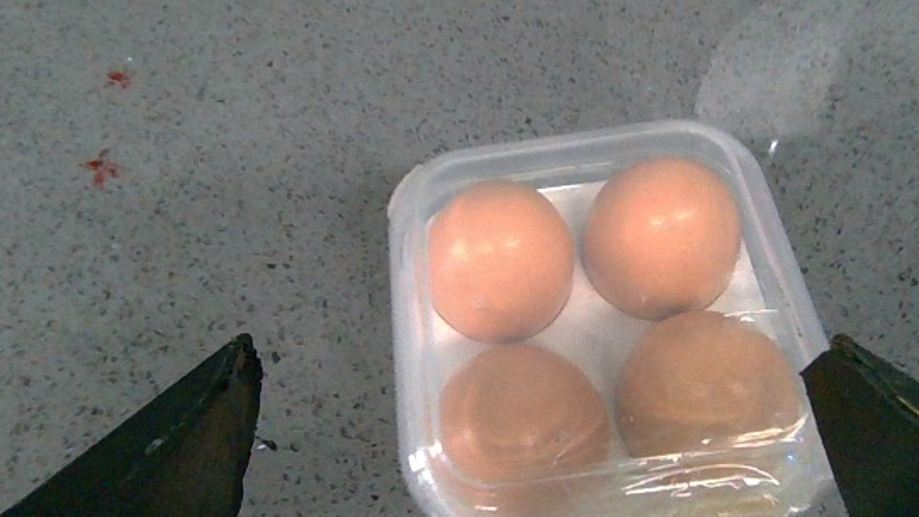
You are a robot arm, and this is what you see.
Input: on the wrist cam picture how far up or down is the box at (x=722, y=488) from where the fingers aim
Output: down: 5.2 cm
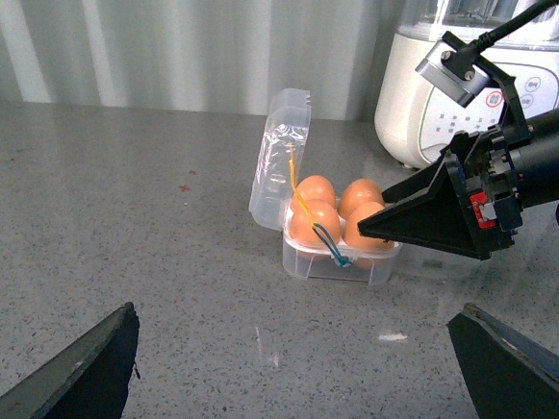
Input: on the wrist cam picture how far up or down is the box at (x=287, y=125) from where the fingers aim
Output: up: 0.4 cm
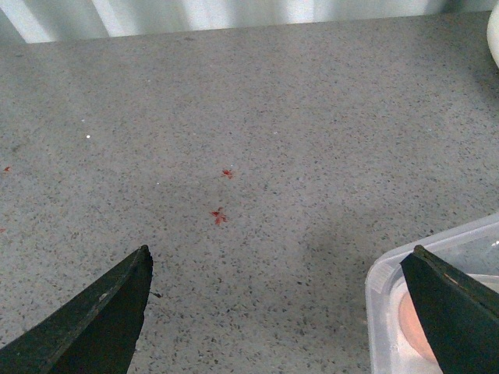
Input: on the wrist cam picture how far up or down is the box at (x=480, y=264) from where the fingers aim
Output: down: 8.6 cm
